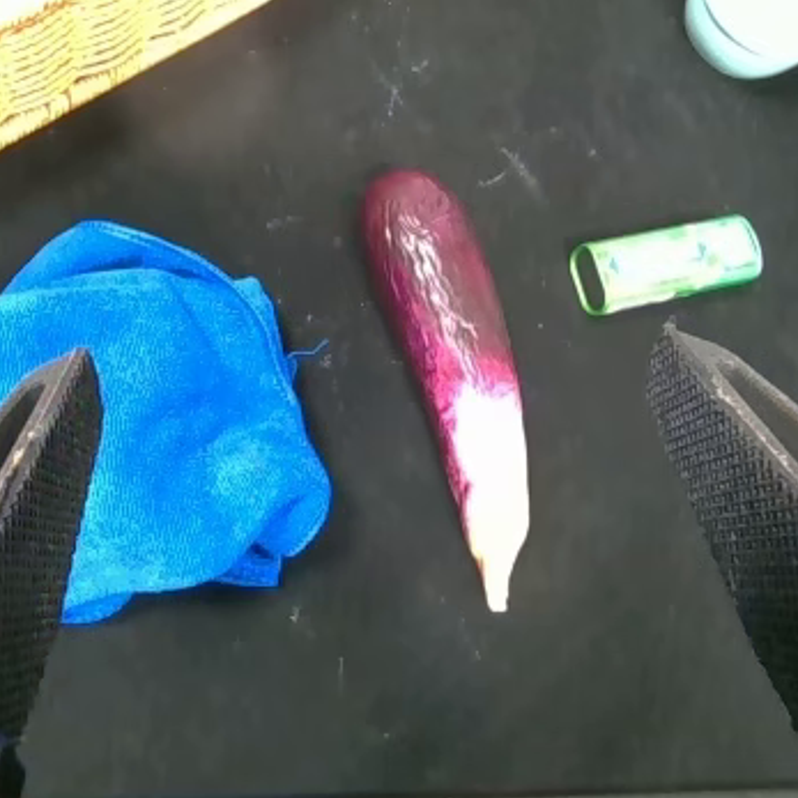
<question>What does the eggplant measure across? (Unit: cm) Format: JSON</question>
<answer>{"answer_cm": 3.5}</answer>
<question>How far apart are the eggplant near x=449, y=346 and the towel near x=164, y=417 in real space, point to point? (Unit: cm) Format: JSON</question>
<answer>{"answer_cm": 10.6}</answer>
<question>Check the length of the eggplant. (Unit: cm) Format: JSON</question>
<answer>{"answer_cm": 14.9}</answer>
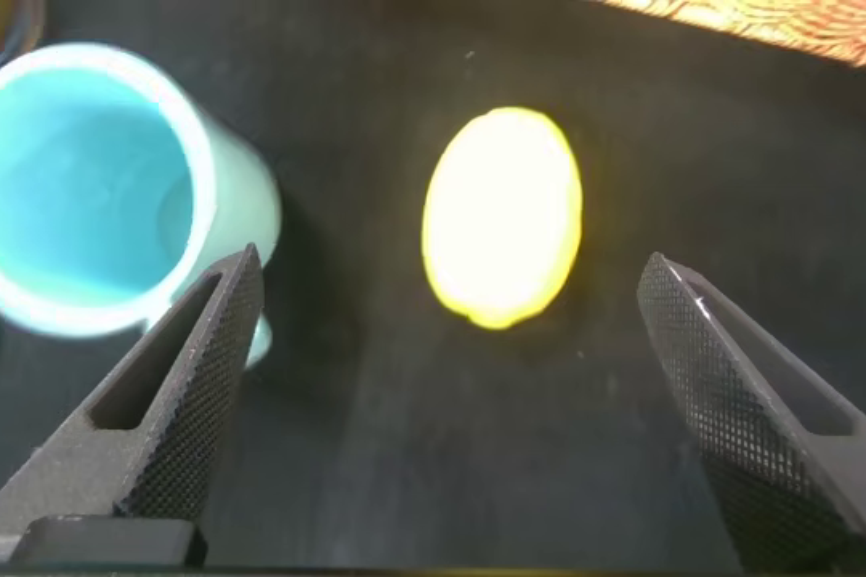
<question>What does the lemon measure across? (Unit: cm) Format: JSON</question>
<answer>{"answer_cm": 5.9}</answer>
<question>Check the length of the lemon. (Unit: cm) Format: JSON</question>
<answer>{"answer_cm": 8.4}</answer>
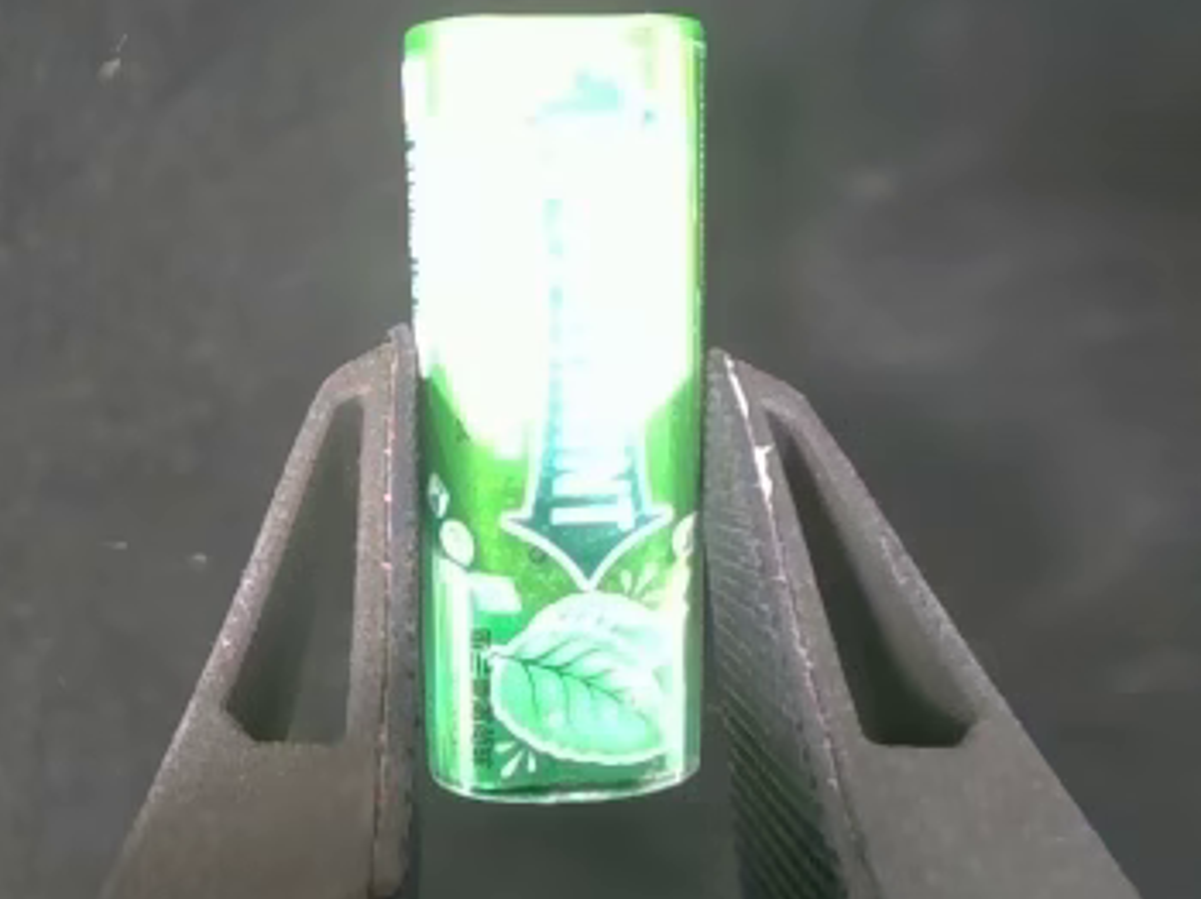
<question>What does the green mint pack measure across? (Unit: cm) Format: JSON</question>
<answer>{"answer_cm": 2.7}</answer>
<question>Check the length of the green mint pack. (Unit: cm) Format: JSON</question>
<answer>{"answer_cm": 7.6}</answer>
